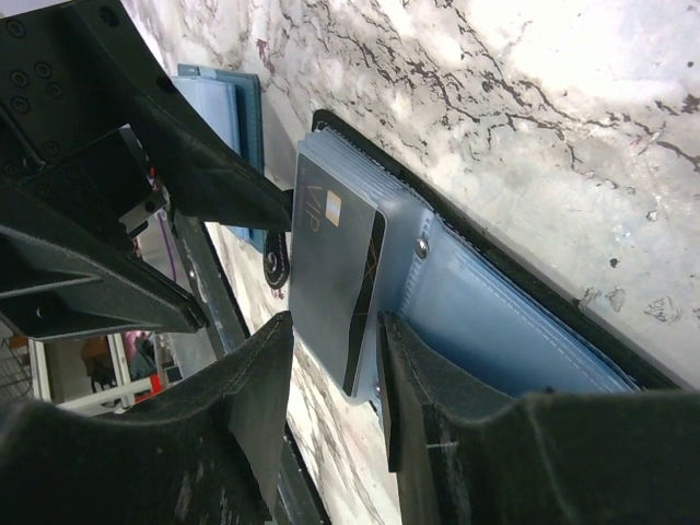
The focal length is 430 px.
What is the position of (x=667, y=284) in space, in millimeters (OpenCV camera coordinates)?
(60, 4, 81)

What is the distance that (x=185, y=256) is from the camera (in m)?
0.515

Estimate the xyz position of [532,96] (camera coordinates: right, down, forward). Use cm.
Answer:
(4.0, -3.8, 9.6)

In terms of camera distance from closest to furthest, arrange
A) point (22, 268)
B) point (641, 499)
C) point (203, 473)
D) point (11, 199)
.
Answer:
point (641, 499)
point (203, 473)
point (11, 199)
point (22, 268)

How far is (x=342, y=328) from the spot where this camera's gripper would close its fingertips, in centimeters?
1.8

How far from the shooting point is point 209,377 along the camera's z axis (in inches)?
3.51

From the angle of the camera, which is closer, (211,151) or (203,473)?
(203,473)

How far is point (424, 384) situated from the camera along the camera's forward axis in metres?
0.084

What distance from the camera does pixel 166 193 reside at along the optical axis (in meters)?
0.223

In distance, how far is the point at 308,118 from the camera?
18.7 centimetres

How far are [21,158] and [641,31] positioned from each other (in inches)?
8.09

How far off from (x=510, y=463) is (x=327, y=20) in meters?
0.165

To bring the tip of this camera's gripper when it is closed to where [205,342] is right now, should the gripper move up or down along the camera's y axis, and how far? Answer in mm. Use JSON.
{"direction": "down", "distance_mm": 77}

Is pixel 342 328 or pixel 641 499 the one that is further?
pixel 342 328

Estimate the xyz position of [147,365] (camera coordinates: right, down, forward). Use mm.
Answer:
(-968, 470, 1997)

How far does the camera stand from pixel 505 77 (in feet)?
0.330

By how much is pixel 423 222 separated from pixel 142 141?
139 millimetres

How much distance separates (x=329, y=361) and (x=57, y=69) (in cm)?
16.3

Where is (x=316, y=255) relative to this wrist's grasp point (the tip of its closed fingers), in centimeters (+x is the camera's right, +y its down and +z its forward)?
(-0.9, -2.4, 2.0)

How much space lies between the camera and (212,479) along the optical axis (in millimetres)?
66

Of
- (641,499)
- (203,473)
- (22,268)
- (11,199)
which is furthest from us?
(22,268)

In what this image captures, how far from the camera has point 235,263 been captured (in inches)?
13.43

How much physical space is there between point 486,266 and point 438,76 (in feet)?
0.179

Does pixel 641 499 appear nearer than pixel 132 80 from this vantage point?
Yes

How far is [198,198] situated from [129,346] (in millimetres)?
2189

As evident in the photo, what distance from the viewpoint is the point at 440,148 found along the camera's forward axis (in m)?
0.124

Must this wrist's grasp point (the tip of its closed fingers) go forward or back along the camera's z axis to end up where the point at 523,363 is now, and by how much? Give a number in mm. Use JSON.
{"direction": "back", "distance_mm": 43}
